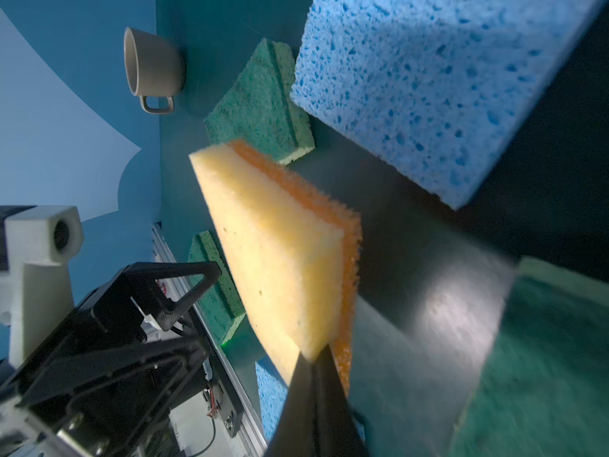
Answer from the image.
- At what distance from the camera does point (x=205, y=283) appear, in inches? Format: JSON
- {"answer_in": 9.4}
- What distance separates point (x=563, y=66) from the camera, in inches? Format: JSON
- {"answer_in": 3.2}
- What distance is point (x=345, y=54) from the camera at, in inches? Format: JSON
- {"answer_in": 5.0}
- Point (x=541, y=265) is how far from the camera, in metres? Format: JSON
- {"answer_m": 0.090}
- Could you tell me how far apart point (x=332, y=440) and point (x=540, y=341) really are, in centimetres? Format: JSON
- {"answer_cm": 7.7}
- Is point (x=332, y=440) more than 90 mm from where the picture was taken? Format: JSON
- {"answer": false}
